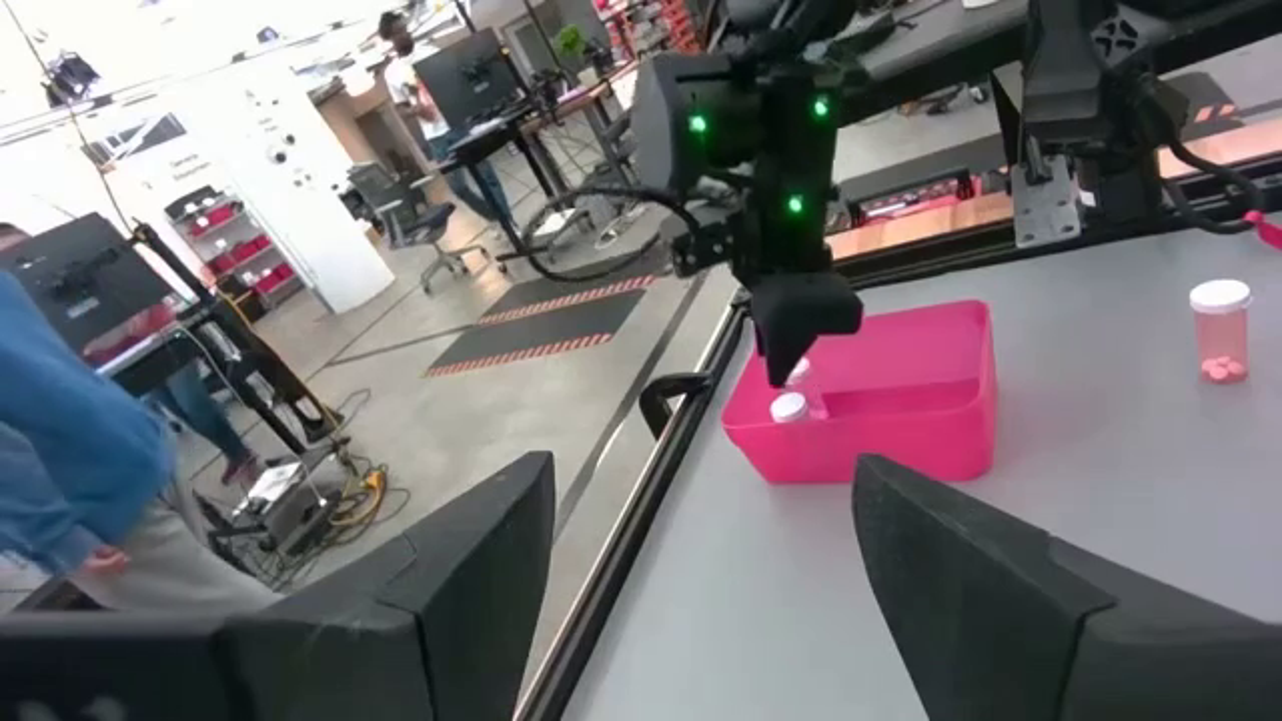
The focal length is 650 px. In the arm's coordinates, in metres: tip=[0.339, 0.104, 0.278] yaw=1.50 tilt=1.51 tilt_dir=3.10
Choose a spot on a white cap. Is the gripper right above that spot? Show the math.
White cap: at (1222, 297)
Spot straight below the gripper: below the picture
Gap right in the picture: about 0.272 m
Gap up in the picture: about 0.267 m
Picture right, in the arm's axes = (cos(yaw), sin(yaw)) = (cos(1.50), sin(1.50)) = (0.071, 0.997)
Picture up, in the arm's axes = (-sin(yaw), cos(yaw)) = (-0.997, 0.071)
Move = gap right * picture right + gap up * picture up = 0.272 * (0.071, 0.997) + 0.267 * (-0.997, 0.071) = (-0.247, 0.290) m
Goal = tip + move = (0.339, 0.104) + (-0.247, 0.290) = (0.092, 0.394) m
Distance to move = sqrt((-0.247)^2 + 0.290^2) = 0.381 m
Lined up (within 0.02 m)? 0.381 >= 0.02, so no
